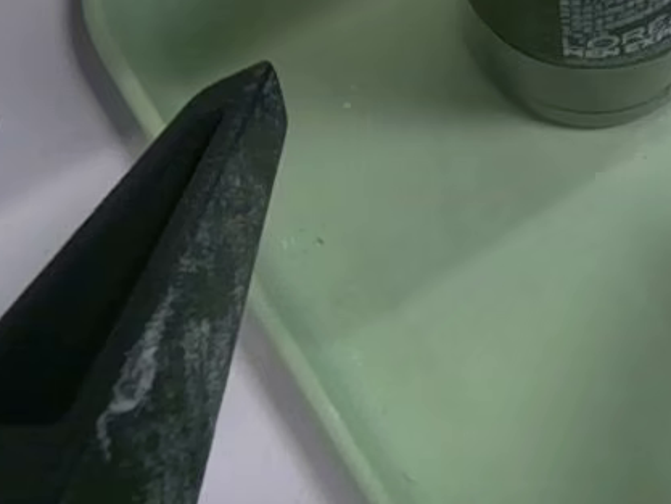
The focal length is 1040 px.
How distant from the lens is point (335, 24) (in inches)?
7.90

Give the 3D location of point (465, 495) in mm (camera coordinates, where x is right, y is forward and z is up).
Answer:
(22, 172, -39)

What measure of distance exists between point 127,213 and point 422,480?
0.09 meters

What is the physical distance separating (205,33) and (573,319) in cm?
8.7

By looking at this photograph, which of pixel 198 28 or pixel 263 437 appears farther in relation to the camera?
pixel 198 28

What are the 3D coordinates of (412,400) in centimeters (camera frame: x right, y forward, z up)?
(1.4, 17.8, -2.4)

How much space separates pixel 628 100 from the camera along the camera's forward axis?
0.574 feet

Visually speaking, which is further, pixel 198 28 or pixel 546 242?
pixel 198 28

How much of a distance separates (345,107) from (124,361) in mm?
117

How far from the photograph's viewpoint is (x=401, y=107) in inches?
7.62

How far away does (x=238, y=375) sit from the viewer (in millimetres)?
187

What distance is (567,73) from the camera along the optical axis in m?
0.16

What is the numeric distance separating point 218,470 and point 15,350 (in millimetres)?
97

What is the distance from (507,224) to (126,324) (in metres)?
0.11

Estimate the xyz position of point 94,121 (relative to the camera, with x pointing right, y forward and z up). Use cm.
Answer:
(-4.3, 20.5, 2.5)

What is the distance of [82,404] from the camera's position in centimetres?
8.2

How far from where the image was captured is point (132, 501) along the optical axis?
87 mm

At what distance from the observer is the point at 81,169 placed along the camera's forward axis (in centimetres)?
20.2

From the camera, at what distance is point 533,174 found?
0.18 meters
